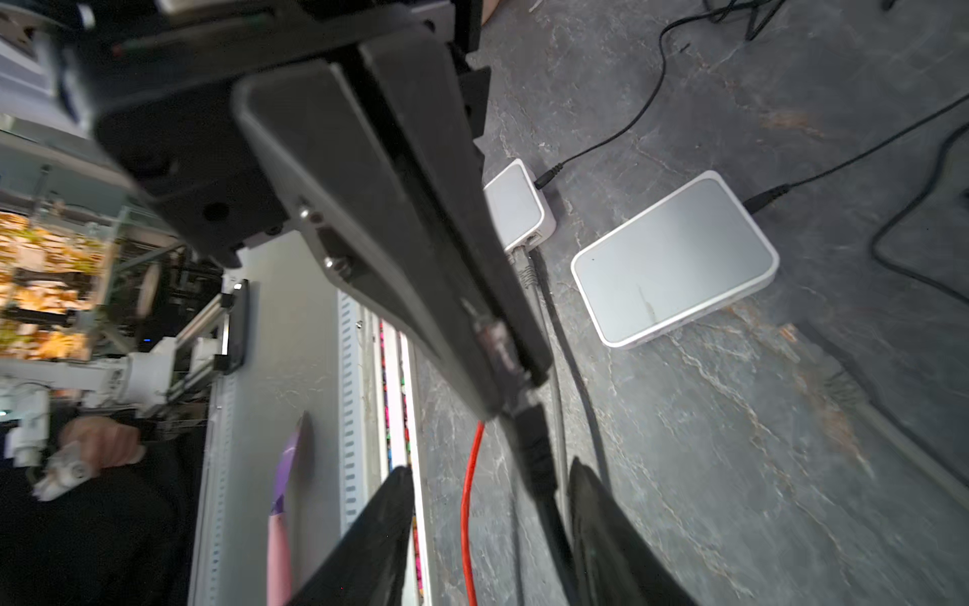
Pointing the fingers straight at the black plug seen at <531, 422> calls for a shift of 1.0 centimetres to the right and 2.8 centimetres up.
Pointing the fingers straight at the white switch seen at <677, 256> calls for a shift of 11.7 centimetres to the right and 1.1 centimetres up.
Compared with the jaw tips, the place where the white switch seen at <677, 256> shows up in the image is higher.
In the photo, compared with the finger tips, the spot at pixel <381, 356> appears higher.
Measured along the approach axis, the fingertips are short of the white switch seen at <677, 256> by 13.3 centimetres.
